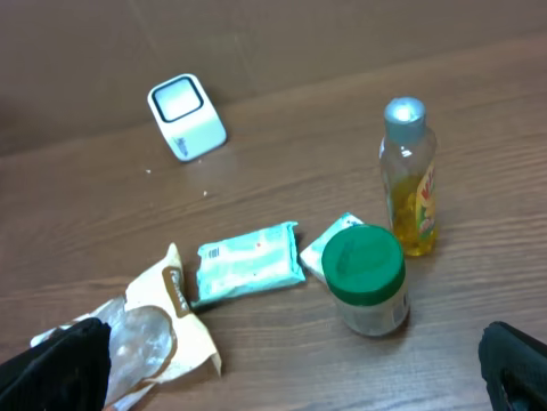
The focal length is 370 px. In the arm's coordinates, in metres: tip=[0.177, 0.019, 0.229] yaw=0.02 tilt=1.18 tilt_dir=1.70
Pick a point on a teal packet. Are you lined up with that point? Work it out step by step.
Teal packet: at (251, 264)
Going straight down, the gripper lands: below the image
Error right in the image ~ -0.115 m
Error up in the image ~ 0.180 m
Image right, in the arm's axes = (cos(yaw), sin(yaw)) = (cos(0.02), sin(0.02)) = (1.000, 0.020)
Image up, in the arm's axes = (-sin(yaw), cos(yaw)) = (-0.020, 1.000)
Move = error right * image right + error up * image up = -0.115 * (1.000, 0.020) + 0.180 * (-0.020, 1.000) = (-0.119, 0.178) m
Goal = tip + move = (0.177, 0.019) + (-0.119, 0.178) = (0.058, 0.197) m
Length of the move = sqrt((-0.119)**2 + 0.178**2) = 0.214 m
Lined up (within 0.02 m)? 0.214 >= 0.02, so no
